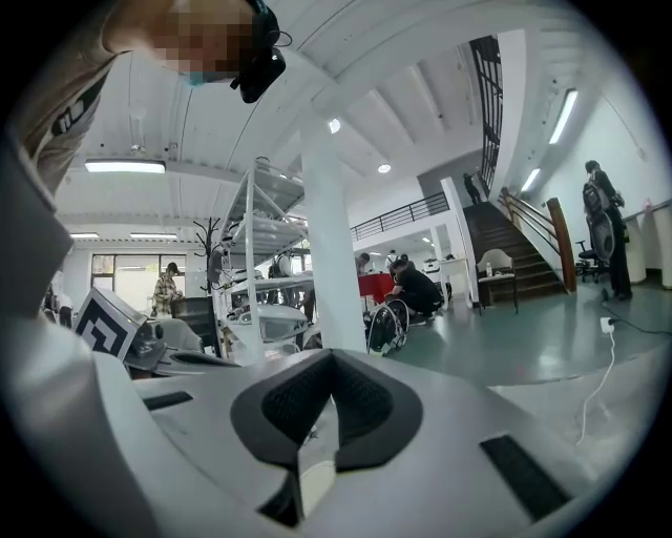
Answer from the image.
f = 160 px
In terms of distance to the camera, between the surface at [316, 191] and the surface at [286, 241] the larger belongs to the surface at [286, 241].
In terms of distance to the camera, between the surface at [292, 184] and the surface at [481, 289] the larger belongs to the surface at [481, 289].
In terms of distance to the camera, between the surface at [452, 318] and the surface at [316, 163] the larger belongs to the surface at [452, 318].
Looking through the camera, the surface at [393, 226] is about 5.57 meters away.
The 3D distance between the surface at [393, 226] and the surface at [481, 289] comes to 4.41 meters.
